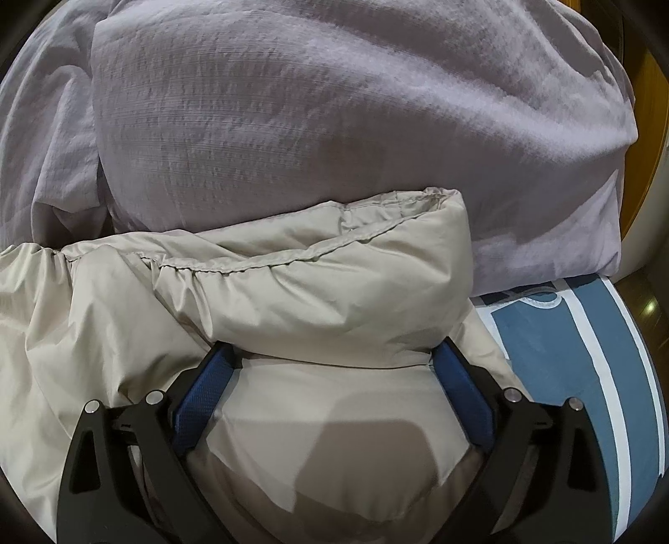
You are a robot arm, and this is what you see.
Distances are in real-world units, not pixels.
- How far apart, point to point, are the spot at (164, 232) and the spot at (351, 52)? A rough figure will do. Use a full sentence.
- The real-world distance between the spot at (164, 232) and the spot at (351, 52) is approximately 5 inches.
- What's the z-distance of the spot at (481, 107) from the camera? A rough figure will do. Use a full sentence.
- From the viewpoint of this photo, the spot at (481, 107) is 3 inches away.
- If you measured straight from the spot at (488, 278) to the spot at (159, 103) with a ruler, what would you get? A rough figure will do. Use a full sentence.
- The 3D distance between the spot at (488, 278) and the spot at (159, 103) comes to 8 inches.
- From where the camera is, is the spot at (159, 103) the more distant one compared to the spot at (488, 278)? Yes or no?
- No
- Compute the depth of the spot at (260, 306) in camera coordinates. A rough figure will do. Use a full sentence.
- The spot at (260, 306) lies at roughly 4 inches from the camera.
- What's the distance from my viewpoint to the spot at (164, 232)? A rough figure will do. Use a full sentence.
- Looking through the camera, the spot at (164, 232) is about 5 inches away.
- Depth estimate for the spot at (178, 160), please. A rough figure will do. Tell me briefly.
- The spot at (178, 160) is at a depth of 4 inches.
